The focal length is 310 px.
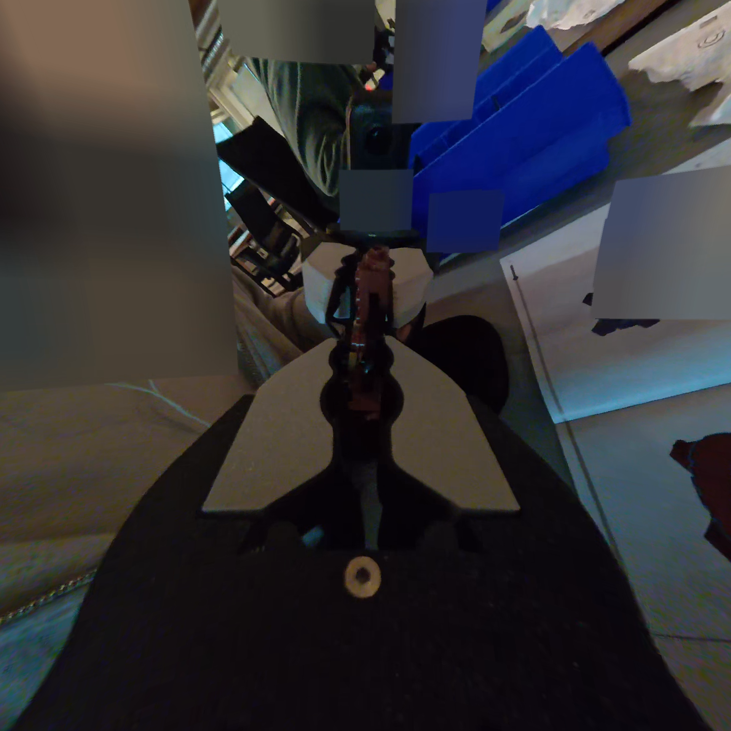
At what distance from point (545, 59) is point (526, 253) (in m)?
0.269

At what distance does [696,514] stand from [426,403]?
5.84 inches

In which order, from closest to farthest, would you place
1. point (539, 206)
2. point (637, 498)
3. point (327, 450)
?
1. point (327, 450)
2. point (637, 498)
3. point (539, 206)

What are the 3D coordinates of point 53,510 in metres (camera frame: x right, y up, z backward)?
(-0.148, -0.069, -0.146)

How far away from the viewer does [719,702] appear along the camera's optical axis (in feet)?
0.356

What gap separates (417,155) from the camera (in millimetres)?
458

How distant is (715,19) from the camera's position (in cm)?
28.4

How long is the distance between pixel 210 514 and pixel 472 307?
29.8cm

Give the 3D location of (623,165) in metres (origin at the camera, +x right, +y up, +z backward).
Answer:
(0.239, 0.185, -0.285)

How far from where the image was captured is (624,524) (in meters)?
0.150

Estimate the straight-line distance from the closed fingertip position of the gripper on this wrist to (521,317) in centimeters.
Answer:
18.2

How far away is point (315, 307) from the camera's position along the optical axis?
153 mm

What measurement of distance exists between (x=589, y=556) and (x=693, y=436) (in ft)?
0.505

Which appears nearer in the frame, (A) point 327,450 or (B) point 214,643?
(B) point 214,643

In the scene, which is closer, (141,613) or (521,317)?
(141,613)

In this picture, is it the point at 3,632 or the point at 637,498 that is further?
the point at 637,498

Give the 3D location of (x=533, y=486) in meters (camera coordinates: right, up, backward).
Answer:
(0.037, -0.027, -0.068)

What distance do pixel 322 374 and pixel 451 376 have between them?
0.180 m

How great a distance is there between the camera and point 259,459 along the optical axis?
0.073 metres

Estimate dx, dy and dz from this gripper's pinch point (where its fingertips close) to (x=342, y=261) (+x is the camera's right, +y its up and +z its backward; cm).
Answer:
(-1.3, 5.2, -4.0)

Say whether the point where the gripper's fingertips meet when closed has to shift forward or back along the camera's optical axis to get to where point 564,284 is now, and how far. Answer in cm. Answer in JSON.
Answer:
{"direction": "forward", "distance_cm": 11.0}

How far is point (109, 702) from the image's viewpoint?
0.038 m

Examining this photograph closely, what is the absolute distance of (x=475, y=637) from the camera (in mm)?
43

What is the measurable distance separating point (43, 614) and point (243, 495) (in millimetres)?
138

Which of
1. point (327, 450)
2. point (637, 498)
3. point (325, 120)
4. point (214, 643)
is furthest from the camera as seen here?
point (325, 120)

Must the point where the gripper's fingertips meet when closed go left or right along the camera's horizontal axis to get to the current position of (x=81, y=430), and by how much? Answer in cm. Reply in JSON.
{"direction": "left", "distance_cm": 15.4}

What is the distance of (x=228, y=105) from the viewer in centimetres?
493.2
